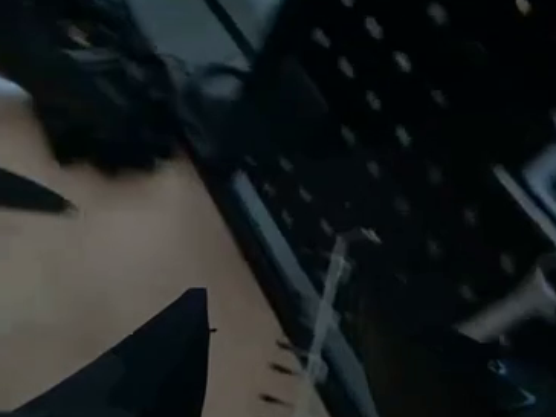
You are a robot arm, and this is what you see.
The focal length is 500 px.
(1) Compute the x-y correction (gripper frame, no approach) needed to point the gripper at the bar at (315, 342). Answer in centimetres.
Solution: right: 5.4, then down: 17.6
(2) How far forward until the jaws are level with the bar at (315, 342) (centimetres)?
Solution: 24.3
